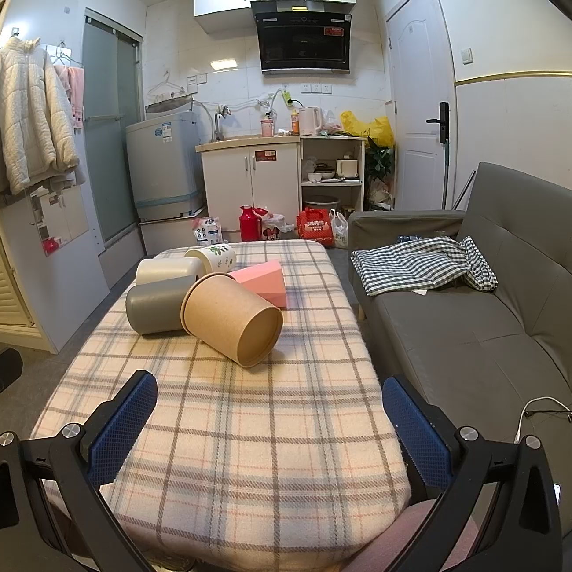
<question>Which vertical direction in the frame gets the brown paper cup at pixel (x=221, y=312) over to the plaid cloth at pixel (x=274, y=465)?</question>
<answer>down</answer>
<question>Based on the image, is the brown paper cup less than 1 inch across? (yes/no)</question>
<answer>No</answer>
